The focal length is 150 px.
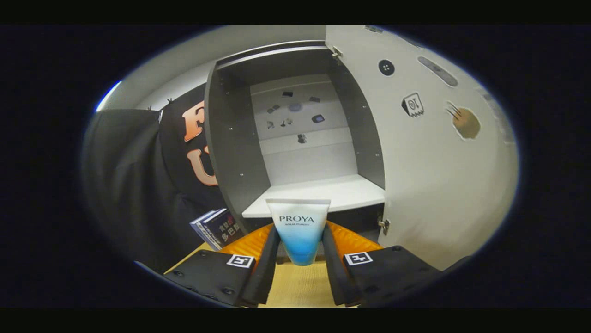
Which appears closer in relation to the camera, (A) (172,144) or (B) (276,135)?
(B) (276,135)

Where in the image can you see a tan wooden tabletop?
(300, 286)

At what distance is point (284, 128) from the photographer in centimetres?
66.6

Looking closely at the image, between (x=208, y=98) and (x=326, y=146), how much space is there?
0.53 m

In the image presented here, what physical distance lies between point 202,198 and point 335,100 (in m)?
1.19

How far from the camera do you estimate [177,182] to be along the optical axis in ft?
3.27

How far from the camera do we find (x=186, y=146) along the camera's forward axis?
93.0 cm

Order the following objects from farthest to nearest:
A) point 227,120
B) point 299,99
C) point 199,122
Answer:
point 199,122 > point 299,99 > point 227,120

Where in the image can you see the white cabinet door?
[434, 153]

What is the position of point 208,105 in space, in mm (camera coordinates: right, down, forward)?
(-215, -183, 282)

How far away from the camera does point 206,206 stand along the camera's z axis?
3.362 feet

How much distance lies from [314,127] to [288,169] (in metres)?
0.25

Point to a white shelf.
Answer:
(332,192)

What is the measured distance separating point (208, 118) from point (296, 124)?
43.7 centimetres

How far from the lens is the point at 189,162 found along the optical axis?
3.126 ft

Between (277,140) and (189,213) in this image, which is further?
(189,213)

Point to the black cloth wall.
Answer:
(134, 185)

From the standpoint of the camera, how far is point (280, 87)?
2.017 feet

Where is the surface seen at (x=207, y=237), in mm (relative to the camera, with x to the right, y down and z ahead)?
(-389, 317, 507)

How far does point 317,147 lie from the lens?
0.68m

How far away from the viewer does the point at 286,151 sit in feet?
2.27
